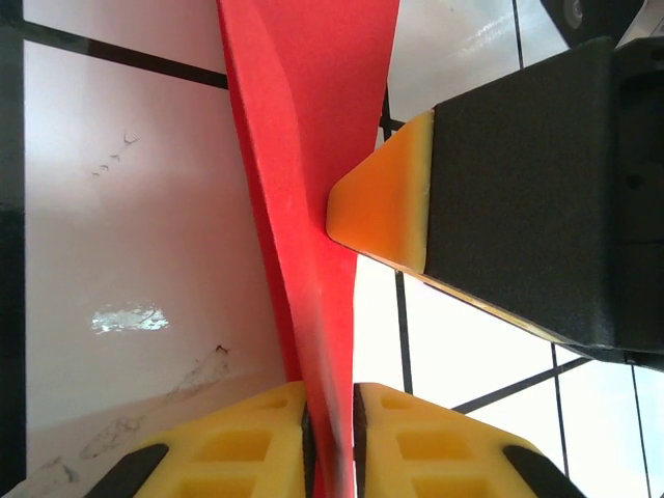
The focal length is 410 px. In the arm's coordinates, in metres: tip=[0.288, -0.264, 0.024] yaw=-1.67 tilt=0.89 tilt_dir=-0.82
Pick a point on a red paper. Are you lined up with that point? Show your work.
Red paper: at (307, 62)
Where the gripper would land if lowered straight down: (332, 399)
Error right in the picture ≈ -0.002 m
Error up in the picture ≈ 0.090 m
Picture right, in the arm's axes = (cos(yaw), sin(yaw)) = (cos(-1.67), sin(-1.67)) = (-0.099, -0.995)
Picture up, in the arm's axes = (-sin(yaw), cos(yaw)) = (0.995, -0.099)
Move = error right * picture right + error up * picture up = -0.002 * (-0.099, -0.995) + 0.090 * (0.995, -0.099) = (0.090, -0.007) m
Target = tip + move = (0.288, -0.264) + (0.090, -0.007) = (0.378, -0.271) m
Distance to move = sqrt(0.090^2 + (-0.007)^2) = 0.090 m
Lined up (within 0.02 m)? 0.090 >= 0.02, so no
